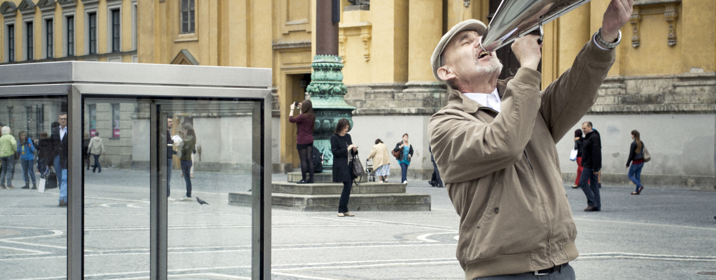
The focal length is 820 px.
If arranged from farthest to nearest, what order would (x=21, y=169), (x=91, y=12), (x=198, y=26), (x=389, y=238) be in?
1. (x=91, y=12)
2. (x=198, y=26)
3. (x=389, y=238)
4. (x=21, y=169)

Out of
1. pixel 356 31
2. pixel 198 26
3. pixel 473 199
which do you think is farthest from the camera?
pixel 198 26

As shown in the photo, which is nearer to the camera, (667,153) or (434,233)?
(434,233)

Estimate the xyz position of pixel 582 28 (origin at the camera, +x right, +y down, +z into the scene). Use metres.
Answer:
(6.05, -2.99, 22.16)

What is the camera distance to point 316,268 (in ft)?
25.7

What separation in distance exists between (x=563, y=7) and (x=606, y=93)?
19.6 m

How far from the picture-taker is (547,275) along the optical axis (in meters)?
3.03

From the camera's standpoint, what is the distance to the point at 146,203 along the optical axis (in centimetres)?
404

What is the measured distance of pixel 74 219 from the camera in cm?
348

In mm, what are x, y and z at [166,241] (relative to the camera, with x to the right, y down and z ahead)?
(-956, 504, 4105)

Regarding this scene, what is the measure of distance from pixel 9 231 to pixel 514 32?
7.66 feet

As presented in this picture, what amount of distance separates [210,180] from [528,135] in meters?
1.80

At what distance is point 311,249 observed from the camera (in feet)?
30.1

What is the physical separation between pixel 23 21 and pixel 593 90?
48.3m

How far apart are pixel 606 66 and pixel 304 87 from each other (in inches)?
1112

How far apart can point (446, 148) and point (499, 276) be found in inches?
20.0

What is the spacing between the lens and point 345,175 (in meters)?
12.7

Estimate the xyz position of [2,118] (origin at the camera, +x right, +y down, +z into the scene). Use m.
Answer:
(-1.57, -0.10, 3.63)

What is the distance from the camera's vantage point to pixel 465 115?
123 inches

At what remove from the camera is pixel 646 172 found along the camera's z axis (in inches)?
810

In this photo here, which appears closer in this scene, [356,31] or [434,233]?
[434,233]

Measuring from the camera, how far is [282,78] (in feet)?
101

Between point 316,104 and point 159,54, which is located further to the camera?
point 159,54
